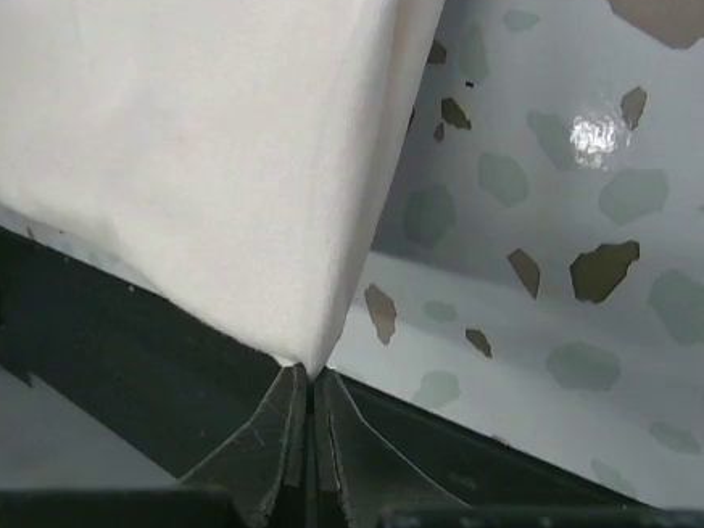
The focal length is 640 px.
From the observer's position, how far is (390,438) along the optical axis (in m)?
0.224

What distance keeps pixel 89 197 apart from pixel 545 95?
0.590 ft

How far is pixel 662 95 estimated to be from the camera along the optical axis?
136 mm

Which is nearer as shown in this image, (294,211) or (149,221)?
(294,211)

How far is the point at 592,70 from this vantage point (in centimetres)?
14.3

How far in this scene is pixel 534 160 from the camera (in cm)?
15.9

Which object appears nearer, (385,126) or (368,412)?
(385,126)

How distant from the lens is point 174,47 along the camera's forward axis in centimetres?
21.5

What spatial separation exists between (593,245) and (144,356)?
0.244 meters

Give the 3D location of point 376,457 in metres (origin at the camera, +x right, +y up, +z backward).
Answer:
(0.003, -0.026, -0.085)

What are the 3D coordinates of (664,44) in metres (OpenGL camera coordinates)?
(0.063, 0.044, -0.133)

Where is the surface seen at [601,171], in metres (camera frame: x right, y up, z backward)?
(0.057, 0.021, -0.149)

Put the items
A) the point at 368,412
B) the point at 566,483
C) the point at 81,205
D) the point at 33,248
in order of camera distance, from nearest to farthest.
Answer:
the point at 566,483
the point at 368,412
the point at 81,205
the point at 33,248

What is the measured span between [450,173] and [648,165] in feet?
0.165

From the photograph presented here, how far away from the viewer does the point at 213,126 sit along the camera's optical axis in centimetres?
20.9

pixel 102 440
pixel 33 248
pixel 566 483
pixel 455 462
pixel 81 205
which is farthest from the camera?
pixel 102 440

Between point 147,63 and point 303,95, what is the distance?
7.5 cm

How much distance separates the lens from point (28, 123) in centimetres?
27.2

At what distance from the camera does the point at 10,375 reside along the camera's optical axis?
495mm

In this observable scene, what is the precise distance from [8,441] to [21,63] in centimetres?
43.0

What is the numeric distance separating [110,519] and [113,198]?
0.747 feet

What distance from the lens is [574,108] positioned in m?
0.148
